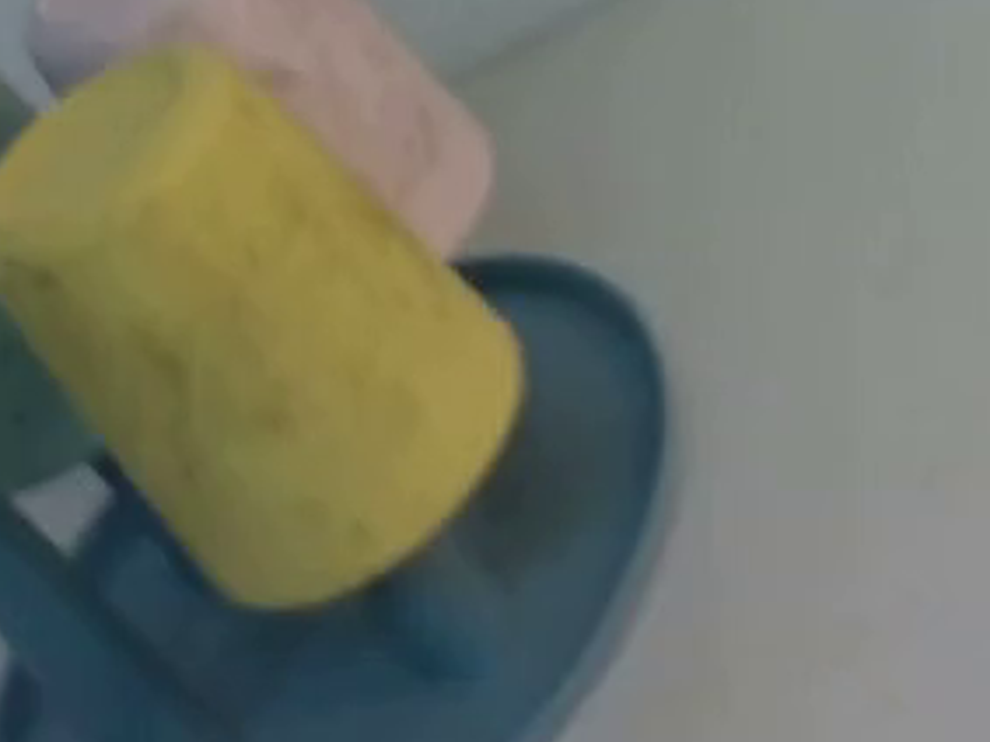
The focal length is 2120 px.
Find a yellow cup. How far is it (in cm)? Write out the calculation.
Position in the image: (285, 369)
Edges: (42, 114), (431, 531)
Apparent size = √((431 - 42)² + (531 - 114)²) = 570 px
Real size ≈ 10.2 cm
Distance = focal length · real size / apparent size = 2120 · 10.2 / 570 = 37.9 cm
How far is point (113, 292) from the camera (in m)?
0.353
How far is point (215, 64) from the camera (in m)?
0.371
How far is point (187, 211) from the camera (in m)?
0.352
